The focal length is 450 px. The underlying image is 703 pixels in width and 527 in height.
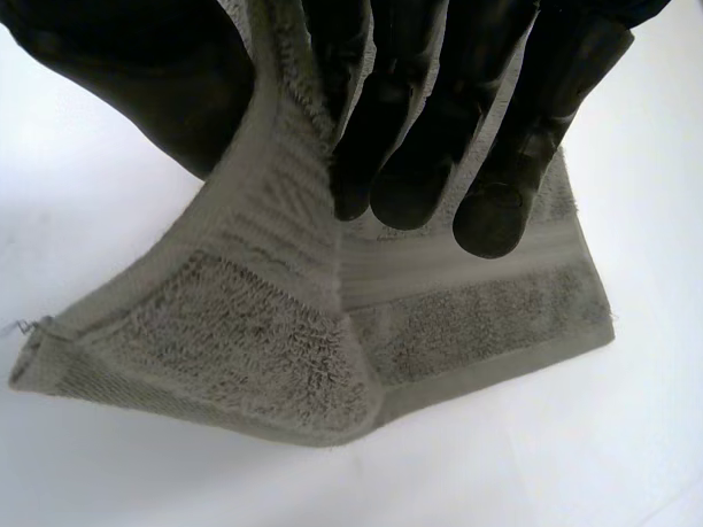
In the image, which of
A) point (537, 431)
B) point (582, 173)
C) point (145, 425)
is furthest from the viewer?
point (582, 173)

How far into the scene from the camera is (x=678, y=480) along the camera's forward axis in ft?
1.20

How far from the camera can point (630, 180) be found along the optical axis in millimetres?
455

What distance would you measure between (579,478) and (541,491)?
0.04 metres

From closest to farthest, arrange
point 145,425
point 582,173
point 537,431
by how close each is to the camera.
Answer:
point 145,425 < point 537,431 < point 582,173

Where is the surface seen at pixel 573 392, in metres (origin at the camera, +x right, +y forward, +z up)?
(0.166, 0.340, -0.096)

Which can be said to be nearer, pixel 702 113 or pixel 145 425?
pixel 145 425

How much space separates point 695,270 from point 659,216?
0.07 meters

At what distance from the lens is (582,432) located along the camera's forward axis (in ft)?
1.10

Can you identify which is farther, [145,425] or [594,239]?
[594,239]

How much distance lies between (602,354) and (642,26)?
0.42m

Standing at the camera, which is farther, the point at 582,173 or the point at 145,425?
the point at 582,173

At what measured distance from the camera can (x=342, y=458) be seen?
0.26m

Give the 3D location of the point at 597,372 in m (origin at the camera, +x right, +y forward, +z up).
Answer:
(0.193, 0.356, -0.086)

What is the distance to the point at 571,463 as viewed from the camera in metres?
0.33

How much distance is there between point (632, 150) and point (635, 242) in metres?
0.10

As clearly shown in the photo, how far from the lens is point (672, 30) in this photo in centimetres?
55.6

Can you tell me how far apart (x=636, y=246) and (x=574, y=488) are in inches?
9.41

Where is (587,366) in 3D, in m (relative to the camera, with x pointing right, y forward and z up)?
(0.182, 0.351, -0.080)

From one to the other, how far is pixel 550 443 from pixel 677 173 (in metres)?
0.35

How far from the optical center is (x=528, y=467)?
30.9 centimetres

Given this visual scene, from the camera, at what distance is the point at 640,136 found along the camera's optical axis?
1.572 feet

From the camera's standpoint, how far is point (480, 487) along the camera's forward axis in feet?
0.96
